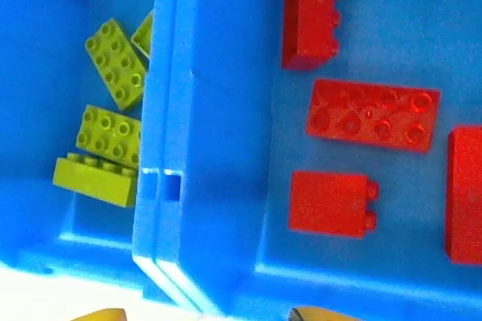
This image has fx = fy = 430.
Question: Suppose the robot wants the glossy red lego at x=329, y=202 dead centre in its view. Should it rotate the camera right or left?
A: left B: right
Answer: B

Question: Panning which way, left or right, would be a mistake if you want the lime green brick at x=116, y=62 centred in the shot?
A: right B: left
Answer: A

Question: For a person facing the camera, which one is on their left, the lime green brick at x=116, y=62 or the glossy red lego at x=329, y=202?
A: the glossy red lego B: the lime green brick
Answer: A

